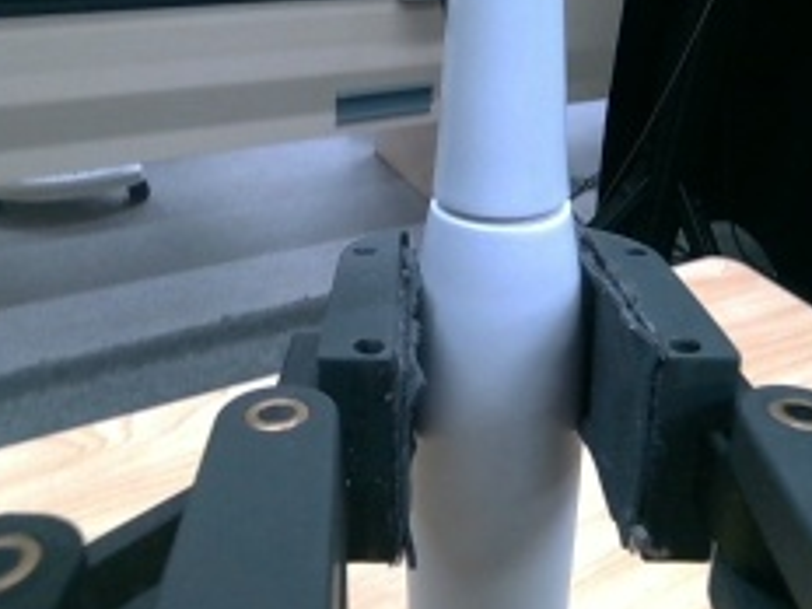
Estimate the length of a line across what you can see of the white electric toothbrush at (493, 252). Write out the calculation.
Actual span ~ 1.9 cm
Endpoints: (421, 252), (575, 252)
Span in pixels = 575 - 421 = 154 px
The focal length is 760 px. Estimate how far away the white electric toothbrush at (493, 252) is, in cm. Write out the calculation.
Distance from the camera = focal length * actual span / span in pixels = 760 * 1.9 / 154 = 9.4 cm
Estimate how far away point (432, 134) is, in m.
1.808
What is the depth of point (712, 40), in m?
1.291
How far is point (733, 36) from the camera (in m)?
1.300
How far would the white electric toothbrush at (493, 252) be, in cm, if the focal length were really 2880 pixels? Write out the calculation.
Distance from the camera = focal length * actual span / span in pixels = 2880 * 1.9 / 154 = 35.5 cm
